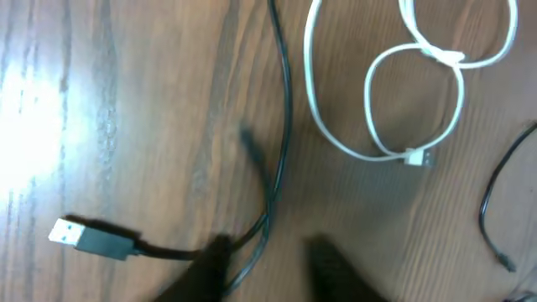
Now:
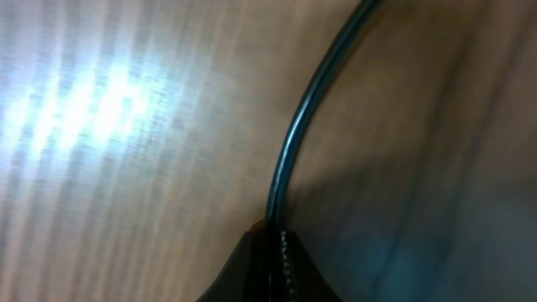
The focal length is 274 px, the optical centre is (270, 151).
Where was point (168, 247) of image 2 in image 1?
out of view
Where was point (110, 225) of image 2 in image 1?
out of view
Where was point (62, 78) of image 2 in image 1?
out of view
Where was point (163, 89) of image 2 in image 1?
out of view
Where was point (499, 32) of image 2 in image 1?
out of view
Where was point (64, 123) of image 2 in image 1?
out of view
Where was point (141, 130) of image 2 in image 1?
out of view
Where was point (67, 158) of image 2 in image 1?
out of view
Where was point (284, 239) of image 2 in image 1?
on the gripper
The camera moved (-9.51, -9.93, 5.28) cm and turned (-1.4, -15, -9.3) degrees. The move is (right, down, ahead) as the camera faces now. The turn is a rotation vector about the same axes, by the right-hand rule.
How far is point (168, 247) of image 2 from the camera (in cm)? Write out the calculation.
Match in image 1: out of view, so can't triangulate
Depth by eye: about 9.4 cm
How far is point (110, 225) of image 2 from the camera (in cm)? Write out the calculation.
Match in image 1: out of view, so can't triangulate
Depth by eye: about 9.2 cm
